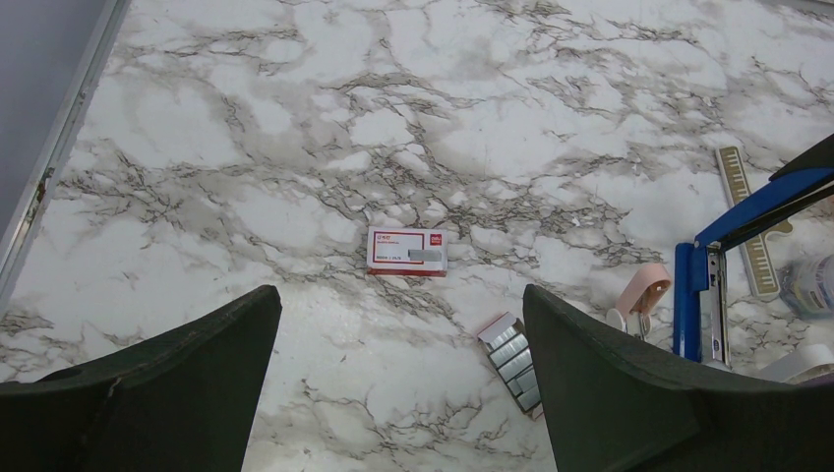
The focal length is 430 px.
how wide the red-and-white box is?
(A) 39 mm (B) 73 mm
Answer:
A
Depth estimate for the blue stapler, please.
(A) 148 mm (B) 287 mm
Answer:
B
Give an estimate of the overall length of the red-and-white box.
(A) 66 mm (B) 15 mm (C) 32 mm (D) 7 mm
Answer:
A
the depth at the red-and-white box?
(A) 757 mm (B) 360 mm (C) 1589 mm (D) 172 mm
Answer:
B
